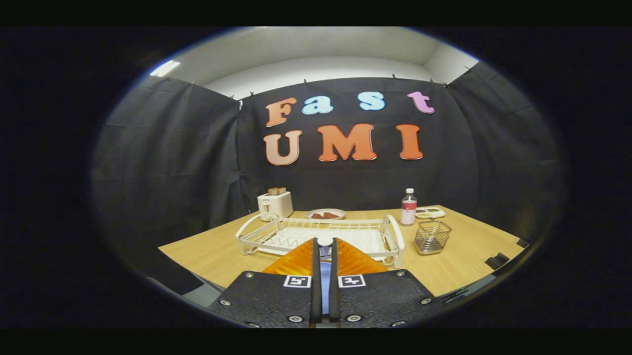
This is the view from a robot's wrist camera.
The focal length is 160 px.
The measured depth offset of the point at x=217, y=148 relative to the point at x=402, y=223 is 14.7 inches.
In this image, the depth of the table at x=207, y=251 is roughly 15.1 inches.
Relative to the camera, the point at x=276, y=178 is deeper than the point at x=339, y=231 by 17.7 inches.
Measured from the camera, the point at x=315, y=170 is 37.7 inches away.
